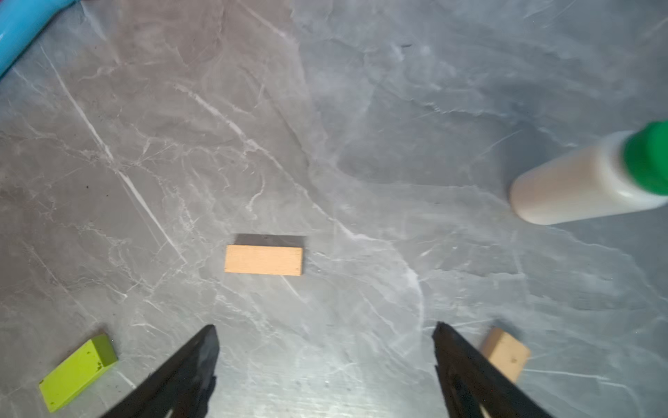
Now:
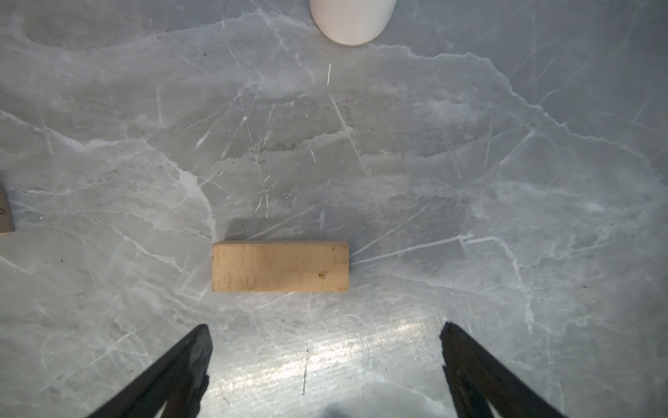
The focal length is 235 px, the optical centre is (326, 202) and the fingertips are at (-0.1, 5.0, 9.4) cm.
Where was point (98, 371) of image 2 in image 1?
[328, 381]
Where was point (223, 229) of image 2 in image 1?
[428, 314]
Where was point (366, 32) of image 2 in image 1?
[548, 220]
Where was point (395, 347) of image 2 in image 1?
out of view
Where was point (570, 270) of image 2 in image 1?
out of view
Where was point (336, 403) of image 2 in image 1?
out of view
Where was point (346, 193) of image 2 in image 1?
[514, 317]
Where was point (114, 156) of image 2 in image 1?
[370, 247]
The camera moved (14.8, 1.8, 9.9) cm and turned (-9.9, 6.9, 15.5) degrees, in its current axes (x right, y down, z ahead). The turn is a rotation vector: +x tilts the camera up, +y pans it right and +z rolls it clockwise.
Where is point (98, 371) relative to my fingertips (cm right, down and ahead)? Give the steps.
Match in image 1: (328, 381)
Lens distortion: small
With the camera's turn undone = (328, 381) rotated by (9.9, -6.9, -15.5) degrees = (339, 321)
Disparity in x = 339 - 98 = 241 px
Pixels from centre = 339 - 326 = 13 px
Depth = (focal length * move right - pixels from centre * move ahead) / disparity = (235 * 14.8 - 13 * 9.9) / 241 = (3478 - 128.7) / 241 = 3349.3 / 241 = 13.9 cm
Right of the camera ~ -13.5 cm
Down from the camera ~ 9.4 cm
From the fingertips = (right, down, depth) - fingertips = (-13.5, 9.4, 13.9) - (-0.1, 5.0, 9.4) = (-13.4, 4.4, 4.5) cm
Would closing now pinch that exact spot? no
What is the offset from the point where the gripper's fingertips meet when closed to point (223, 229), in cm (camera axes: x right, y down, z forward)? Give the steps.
Match in image 1: (428, 314)
Lens distortion: small
With the camera's turn undone = (428, 314) rotated by (9.9, -6.9, -15.5) degrees = (410, 240)
Disparity in x = 410 - 223 = 187 px
Pixels from centre = 410 - 326 = 84 px
Depth = (focal length * move right - pixels from centre * move ahead) / disparity = (235 * 14.8 - 84 * 9.9) / 187 = (3478 - 831.6) / 187 = 2646.4 / 187 = 14.2 cm
Right of the camera = (x - centre x) * depth / focal length = (223 - 326) * 14.2 / 235 = -6.2 cm
Down from the camera = (y - centre y) * depth / focal length = (229 - 202) * 14.2 / 235 = 1.6 cm
From the fingertips = (right, down, depth) - fingertips = (-6.2, 1.6, 14.2) - (-0.1, 5.0, 9.4) = (-6.1, -3.4, 4.8) cm
Would closing now pinch that exact spot? no
